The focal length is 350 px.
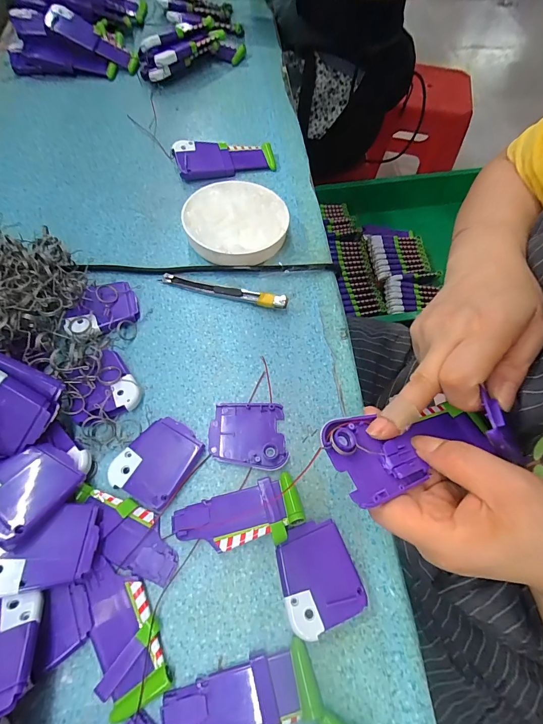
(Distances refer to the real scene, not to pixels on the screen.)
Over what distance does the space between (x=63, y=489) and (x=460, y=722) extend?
41.6 centimetres

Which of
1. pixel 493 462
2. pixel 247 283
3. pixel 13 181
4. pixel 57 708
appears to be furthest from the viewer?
pixel 13 181

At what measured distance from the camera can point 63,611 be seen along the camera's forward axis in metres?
0.219

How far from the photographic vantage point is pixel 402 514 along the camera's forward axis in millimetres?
189

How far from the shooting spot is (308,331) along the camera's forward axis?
332 millimetres

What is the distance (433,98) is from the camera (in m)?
1.106

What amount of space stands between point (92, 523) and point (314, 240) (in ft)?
1.081

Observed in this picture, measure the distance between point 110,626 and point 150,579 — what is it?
1.26 inches

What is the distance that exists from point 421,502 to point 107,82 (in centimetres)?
64.2

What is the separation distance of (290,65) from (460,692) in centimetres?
92.0

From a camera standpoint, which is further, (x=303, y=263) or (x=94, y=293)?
(x=303, y=263)

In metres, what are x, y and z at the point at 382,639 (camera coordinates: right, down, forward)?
(0.072, 0.181, 0.227)

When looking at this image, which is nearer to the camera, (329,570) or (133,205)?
(329,570)

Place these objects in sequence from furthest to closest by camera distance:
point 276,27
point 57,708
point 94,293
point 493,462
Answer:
point 276,27
point 94,293
point 57,708
point 493,462

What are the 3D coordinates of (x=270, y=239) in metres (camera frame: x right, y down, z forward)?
(-0.001, -0.122, 0.346)

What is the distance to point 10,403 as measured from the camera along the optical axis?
0.232 metres

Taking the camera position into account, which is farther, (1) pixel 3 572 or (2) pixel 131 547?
(2) pixel 131 547

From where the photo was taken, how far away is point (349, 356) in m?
0.322

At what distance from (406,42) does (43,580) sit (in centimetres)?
96.9

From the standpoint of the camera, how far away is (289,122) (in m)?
0.489

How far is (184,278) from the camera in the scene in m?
0.351

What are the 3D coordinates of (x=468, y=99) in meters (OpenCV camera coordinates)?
(0.620, -0.824, 1.094)

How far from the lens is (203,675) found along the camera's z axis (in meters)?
0.216
